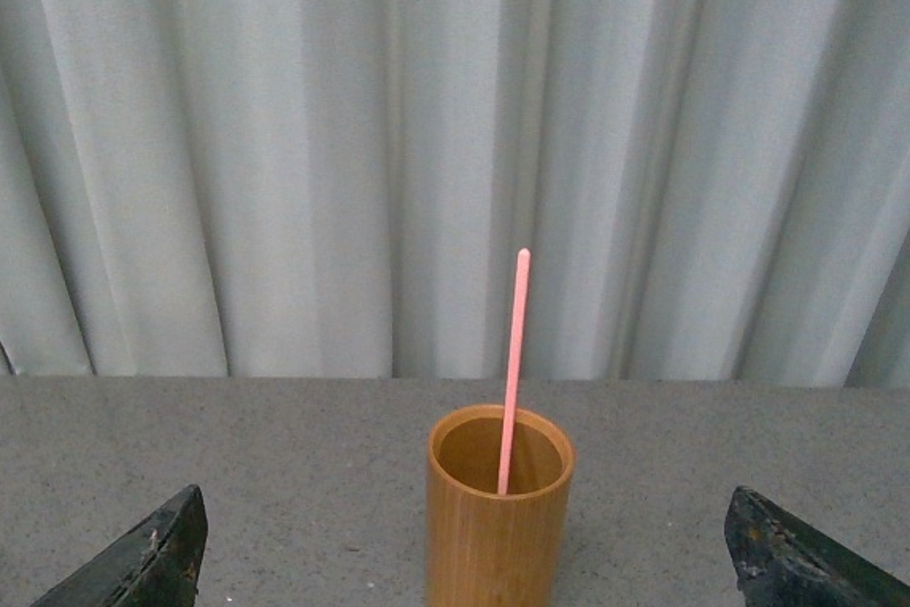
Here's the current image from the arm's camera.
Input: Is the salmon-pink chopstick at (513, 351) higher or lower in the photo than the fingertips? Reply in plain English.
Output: The salmon-pink chopstick at (513, 351) is higher in the photo.
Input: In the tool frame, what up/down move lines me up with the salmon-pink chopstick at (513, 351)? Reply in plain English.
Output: You'd move 4.6 inches down.
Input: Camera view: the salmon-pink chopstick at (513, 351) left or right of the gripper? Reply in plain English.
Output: Right.
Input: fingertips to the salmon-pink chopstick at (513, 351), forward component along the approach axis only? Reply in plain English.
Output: Around 10.1 inches to go.
